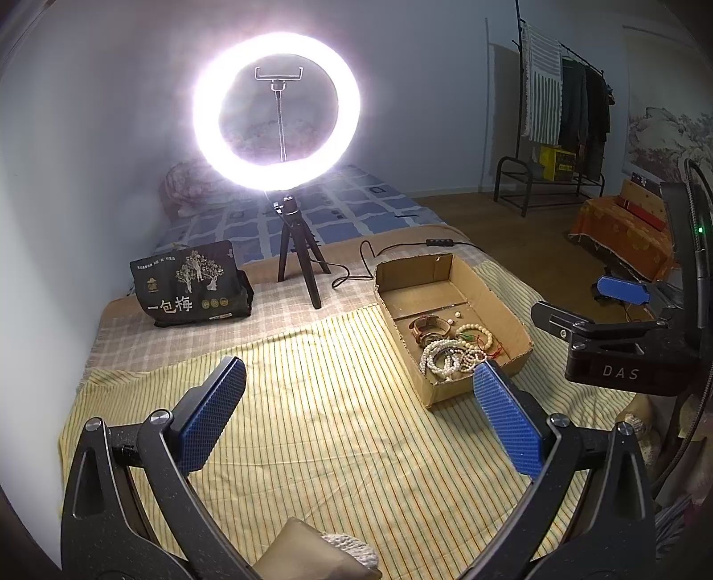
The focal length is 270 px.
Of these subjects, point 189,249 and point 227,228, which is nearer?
point 189,249

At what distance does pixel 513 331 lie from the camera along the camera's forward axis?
1.181 ft

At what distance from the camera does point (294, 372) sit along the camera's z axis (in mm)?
380

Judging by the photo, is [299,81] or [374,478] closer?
[374,478]

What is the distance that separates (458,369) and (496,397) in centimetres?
29.6

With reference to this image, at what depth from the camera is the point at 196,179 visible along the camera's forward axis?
960 mm

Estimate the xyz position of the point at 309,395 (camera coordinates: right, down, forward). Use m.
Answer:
(-0.065, 0.156, 0.349)

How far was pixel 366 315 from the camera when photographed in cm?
47.5

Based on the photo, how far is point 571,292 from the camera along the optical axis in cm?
99.5

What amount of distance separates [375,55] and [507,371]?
1.857 metres

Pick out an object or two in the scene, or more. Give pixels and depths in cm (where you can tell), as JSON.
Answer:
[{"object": "small black tripod", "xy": [307, 268], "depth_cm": 49.5}, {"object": "yellow striped cloth", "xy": [312, 401], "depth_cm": 33.9}, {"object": "lit ring light", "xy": [276, 109]}, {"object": "dark printed bag", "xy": [190, 285], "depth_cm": 43.5}]

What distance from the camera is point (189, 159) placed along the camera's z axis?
910mm

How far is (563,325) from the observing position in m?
0.131

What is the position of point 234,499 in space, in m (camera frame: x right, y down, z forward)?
(-0.142, 0.254, 0.220)

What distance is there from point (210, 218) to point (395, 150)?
1.323 metres

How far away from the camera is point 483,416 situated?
301mm

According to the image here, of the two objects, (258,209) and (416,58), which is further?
(416,58)

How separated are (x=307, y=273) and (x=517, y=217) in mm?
1756
